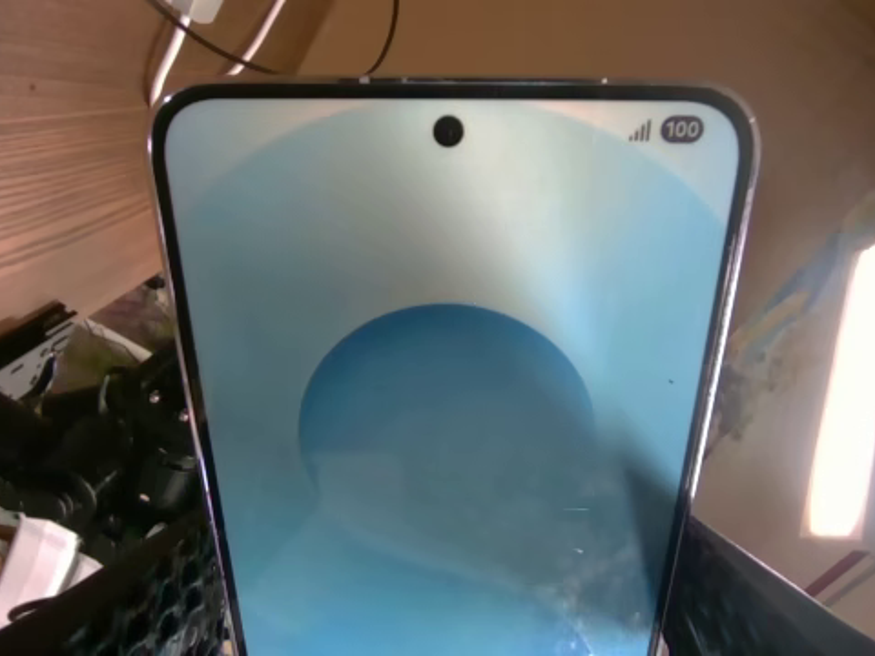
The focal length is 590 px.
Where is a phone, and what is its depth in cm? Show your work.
Location: (452, 245)
Edges: (185, 368), (717, 368)
Size in pixels = 717 - 185 = 532 px
Physical size: about 7.0 cm
Distance = focal length * physical size / size in pixels = 590 * 7.0 / 532 = 7.8 cm
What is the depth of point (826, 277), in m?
2.308
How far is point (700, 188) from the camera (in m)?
0.069
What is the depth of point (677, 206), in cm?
7.0
